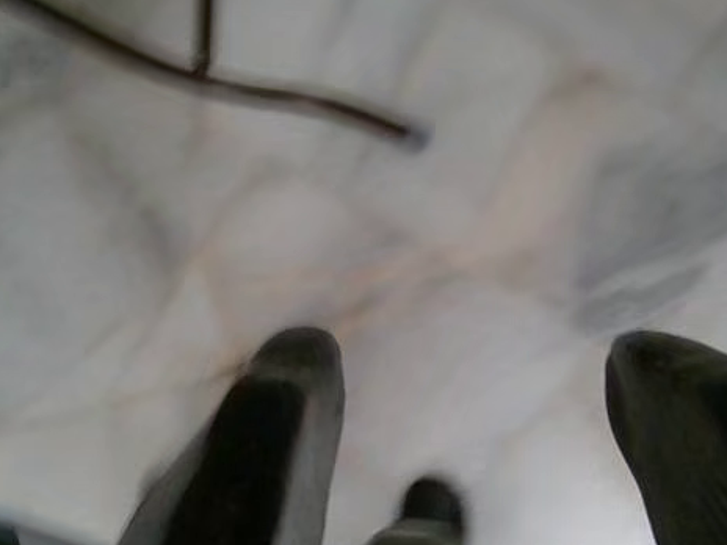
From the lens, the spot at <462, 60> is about 75.9 cm away.
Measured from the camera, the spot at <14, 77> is 87.0 cm away.
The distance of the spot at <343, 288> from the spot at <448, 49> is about 32.1 cm.
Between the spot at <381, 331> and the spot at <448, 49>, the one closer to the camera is the spot at <381, 331>.
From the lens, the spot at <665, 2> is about 77.3 cm away.
